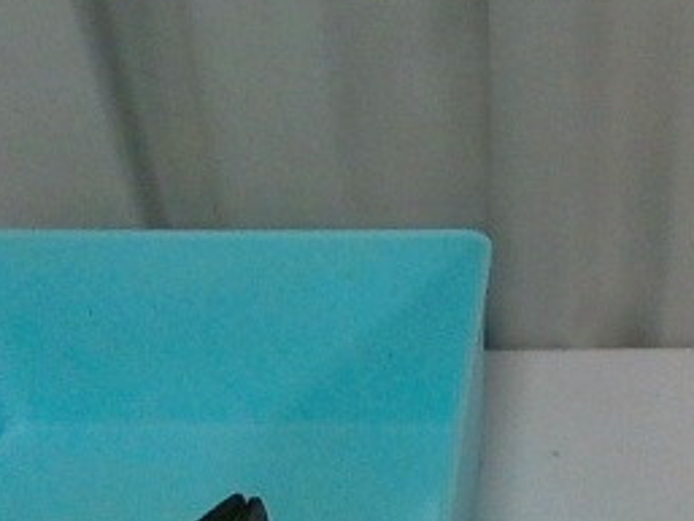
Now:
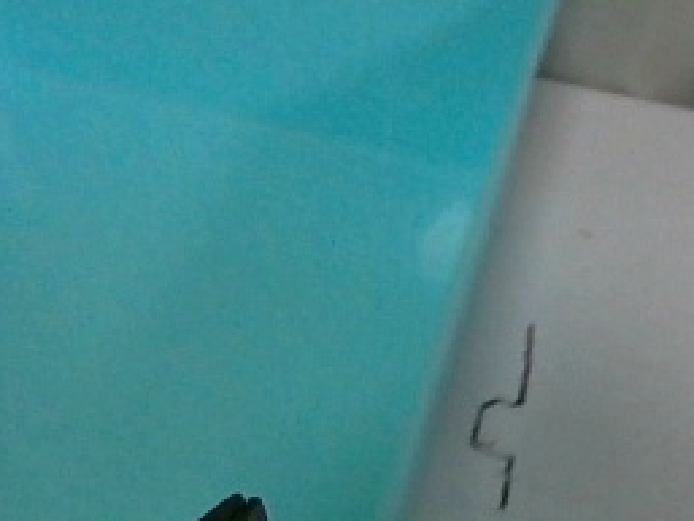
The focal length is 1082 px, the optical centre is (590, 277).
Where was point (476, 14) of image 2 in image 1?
[429, 288]
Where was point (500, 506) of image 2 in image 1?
out of view
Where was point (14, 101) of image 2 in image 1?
[55, 451]
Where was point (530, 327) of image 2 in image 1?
out of view
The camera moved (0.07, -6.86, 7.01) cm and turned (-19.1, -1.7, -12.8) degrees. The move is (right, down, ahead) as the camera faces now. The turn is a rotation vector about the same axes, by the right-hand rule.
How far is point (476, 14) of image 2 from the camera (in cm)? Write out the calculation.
Match in image 1: (429, 288)
Lens distortion: small
Corrected for the turn = (429, 288) rotated by (19.1, 1.7, 12.8) degrees = (497, -117)
Shift in y = -117 - 14 = -131 px
Pixels from centre = -117 - 277 = -394 px
Depth = (focal length × move down - pixels from centre × move ahead) / shift = (1082 × (-6.86) - (-394) × 7.01) / (-131) = (-7422.52 - (-2761.94)) / (-131) = -4660.58 / (-131) = 35.6 cm
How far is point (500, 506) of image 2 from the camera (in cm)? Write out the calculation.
Match in image 1: out of view, so can't triangulate
Estimated depth ≈ 34.3 cm
